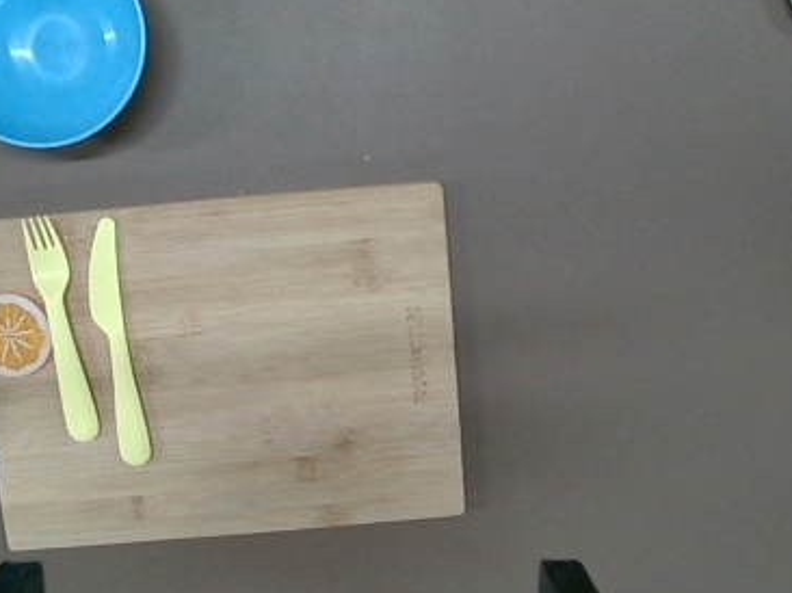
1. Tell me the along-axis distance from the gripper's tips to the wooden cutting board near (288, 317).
41 centimetres.
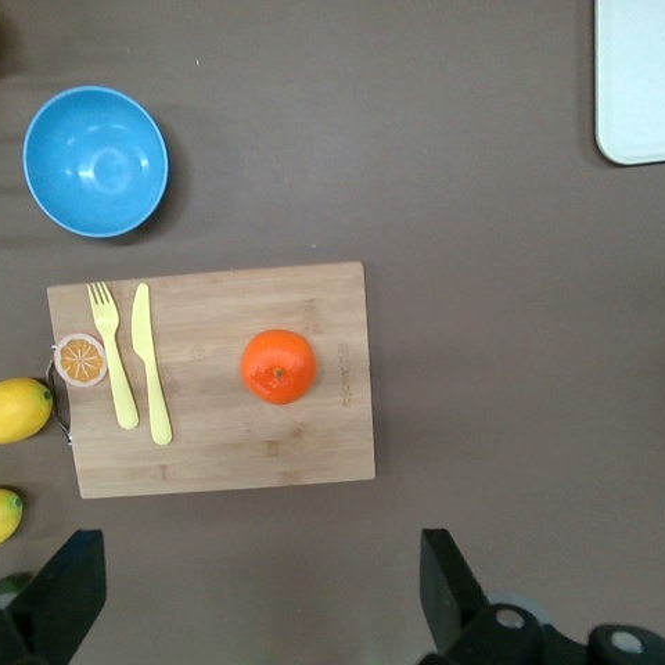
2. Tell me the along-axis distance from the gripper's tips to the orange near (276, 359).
35 centimetres.
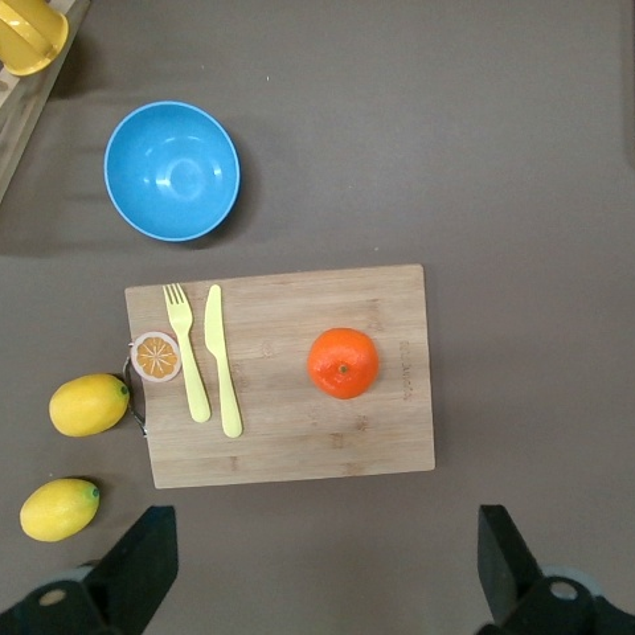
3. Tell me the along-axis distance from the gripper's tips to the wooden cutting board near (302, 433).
42 centimetres.
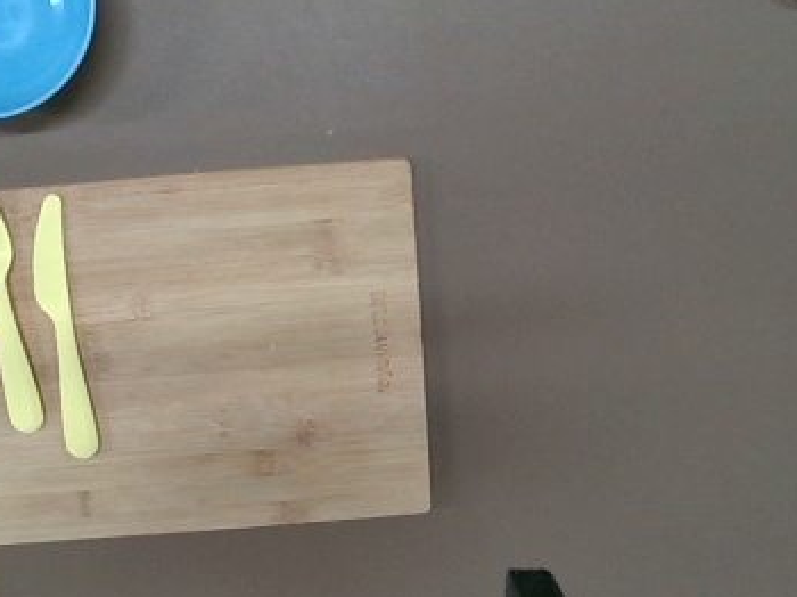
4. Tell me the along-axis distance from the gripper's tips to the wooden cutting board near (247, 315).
41 centimetres.
